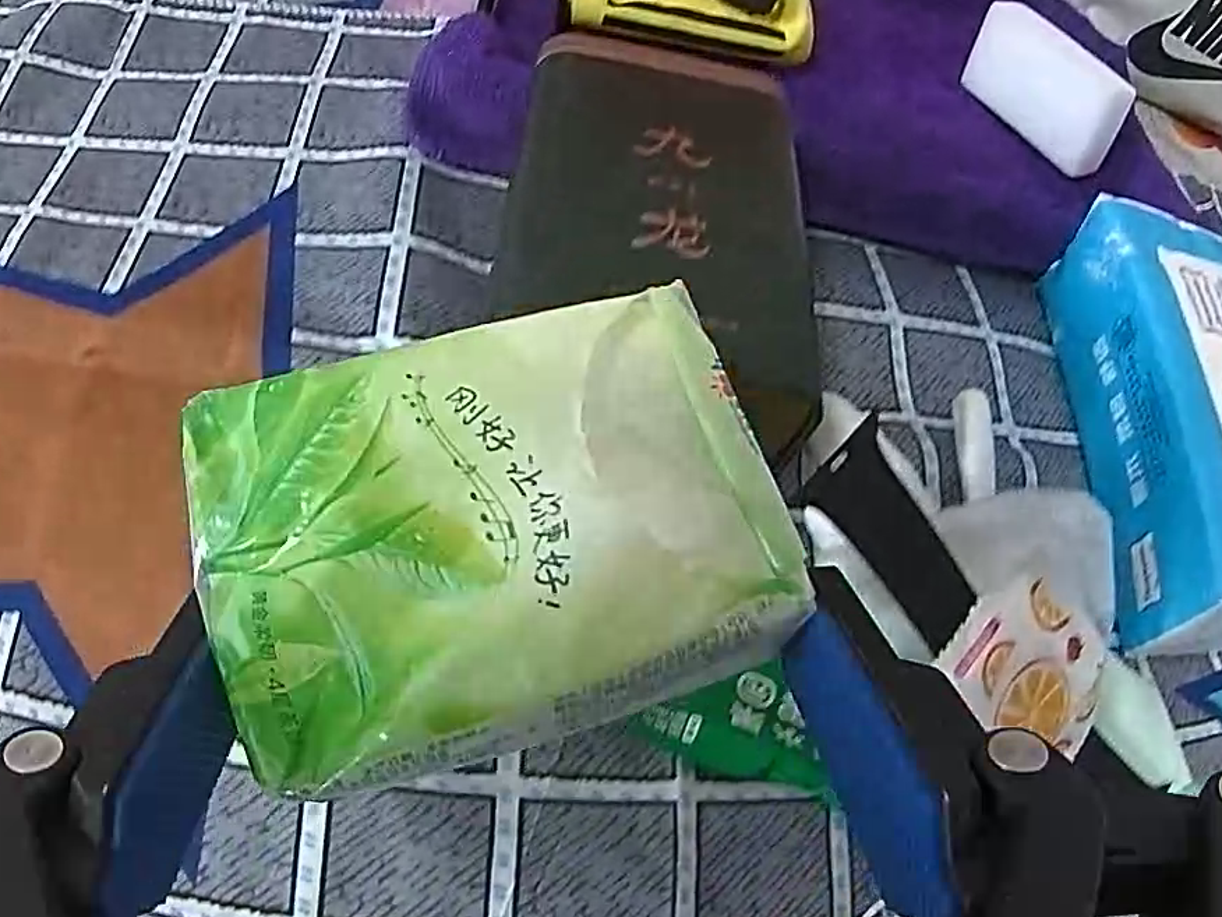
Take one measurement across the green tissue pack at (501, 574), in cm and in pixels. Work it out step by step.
True size ≈ 5.3 cm
Opposite edges: (436, 337), (547, 740)
Size in the image = √((547 - 436)² + (740 - 337)²) = 418 px
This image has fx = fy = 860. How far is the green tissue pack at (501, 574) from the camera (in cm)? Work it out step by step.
Distance from the camera = focal length × true size / size in the image = 860 × 5.3 / 418 = 10.9 cm
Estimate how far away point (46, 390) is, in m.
0.217
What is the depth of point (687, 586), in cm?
9.9
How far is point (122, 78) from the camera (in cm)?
29.7
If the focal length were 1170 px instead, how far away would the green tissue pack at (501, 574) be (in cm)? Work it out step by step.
Distance from the camera = focal length × true size / size in the image = 1170 × 5.3 / 418 = 14.8 cm
